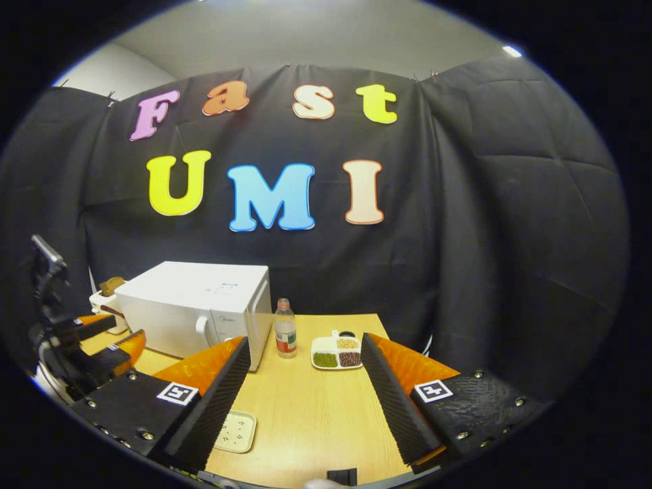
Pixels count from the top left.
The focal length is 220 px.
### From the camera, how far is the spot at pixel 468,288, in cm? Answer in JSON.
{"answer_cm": 66.7}

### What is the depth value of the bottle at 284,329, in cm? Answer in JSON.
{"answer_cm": 52.3}

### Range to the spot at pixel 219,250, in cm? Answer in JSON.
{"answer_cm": 83.0}

